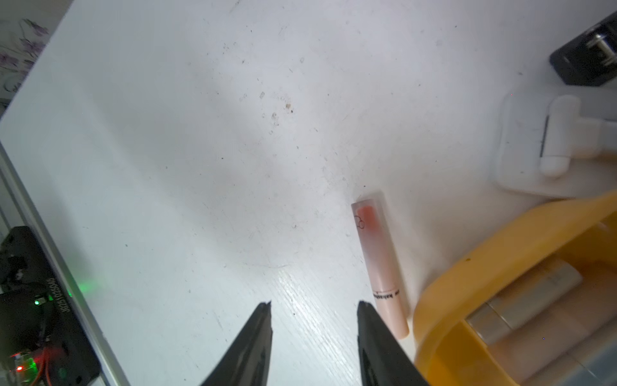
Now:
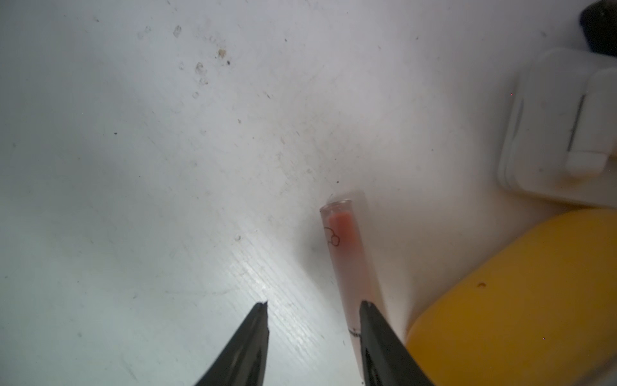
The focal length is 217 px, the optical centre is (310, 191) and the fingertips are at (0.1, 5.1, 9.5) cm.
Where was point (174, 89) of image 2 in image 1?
[258, 129]
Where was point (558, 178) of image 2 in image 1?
[538, 177]
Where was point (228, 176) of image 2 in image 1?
[289, 183]
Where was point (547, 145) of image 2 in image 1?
[524, 153]
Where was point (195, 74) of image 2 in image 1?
[271, 120]
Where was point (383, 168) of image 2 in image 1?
[397, 175]
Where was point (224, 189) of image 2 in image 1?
[286, 192]
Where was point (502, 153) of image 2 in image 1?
[492, 161]
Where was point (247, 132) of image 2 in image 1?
[302, 154]
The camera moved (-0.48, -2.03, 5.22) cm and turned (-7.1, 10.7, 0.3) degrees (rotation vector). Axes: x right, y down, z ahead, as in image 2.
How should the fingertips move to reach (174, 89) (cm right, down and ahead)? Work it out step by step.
In image 1: (258, 129)
Lens distortion: small
With the camera's turn undone = (258, 129) rotated by (7.1, -10.7, -0.3) degrees = (208, 94)
Shift in x = 208 - 174 = 34 px
Pixels from centre = 208 - 310 = -102 px
Depth = (focal length × move right - pixels from centre × move ahead) / shift = (217 × (-0.48) - (-102) × 5.22) / 34 = (-104.16 - (-532.44)) / 34 = 428.28 / 34 = 12.6 cm
Right of the camera ≈ -7.9 cm
Down from the camera ≈ -5.5 cm
From the fingertips = (right, down, depth) - fingertips = (-7.9, -5.5, 12.6) - (0.1, 5.1, 9.5) = (-8.0, -10.6, 3.1) cm
Between the fingers? no
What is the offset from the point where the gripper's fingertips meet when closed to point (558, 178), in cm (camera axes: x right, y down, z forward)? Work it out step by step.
In image 1: (538, 177)
Lens distortion: small
With the camera's turn undone = (538, 177) rotated by (7.1, -10.7, -0.3) degrees = (468, 153)
Shift in x = 468 - 558 = -90 px
Pixels from centre = 468 - 310 = 158 px
Depth = (focal length × move right - pixels from centre × move ahead) / shift = (217 × (-0.48) - 158 × 5.22) / (-90) = (-104.16 - 824.76) / (-90) = -928.92 / (-90) = 10.3 cm
Right of the camera = (x - centre x) × depth / focal length = (558 - 310) × 10.3 / 217 = 11.8 cm
Down from the camera = (y - centre y) × depth / focal length = (178 - 191) × 10.3 / 217 = -0.6 cm
From the fingertips = (right, down, depth) - fingertips = (11.8, -0.6, 10.3) - (0.1, 5.1, 9.5) = (11.7, -5.7, 0.8) cm
Between the fingers? no
